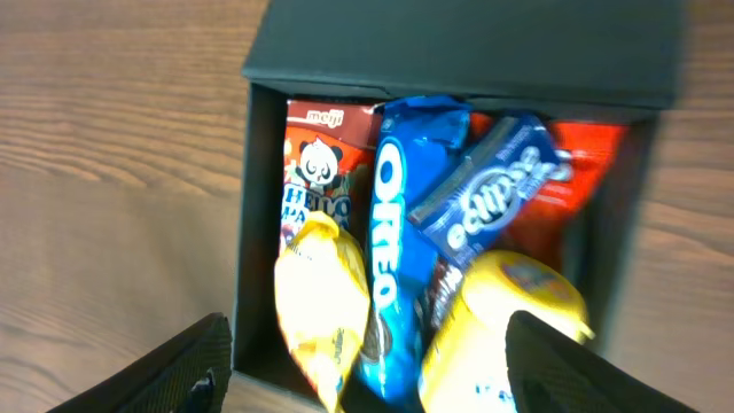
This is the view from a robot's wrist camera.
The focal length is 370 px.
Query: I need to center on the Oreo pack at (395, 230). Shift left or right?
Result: right
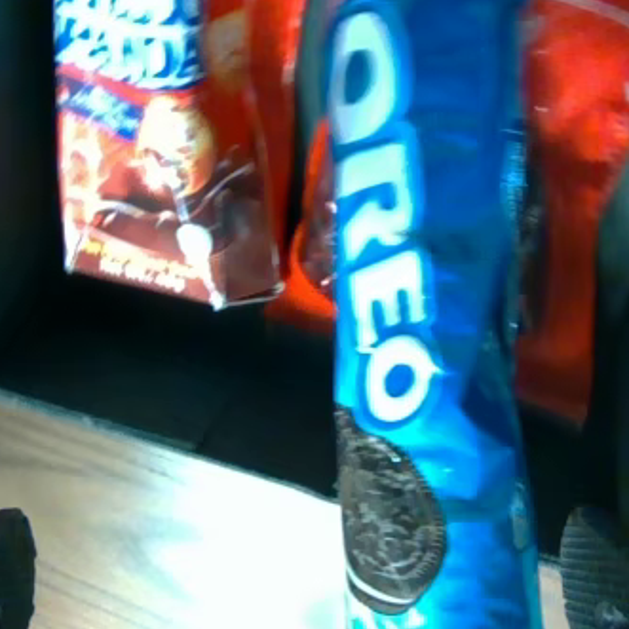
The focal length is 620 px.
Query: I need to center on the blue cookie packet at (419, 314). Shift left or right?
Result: right
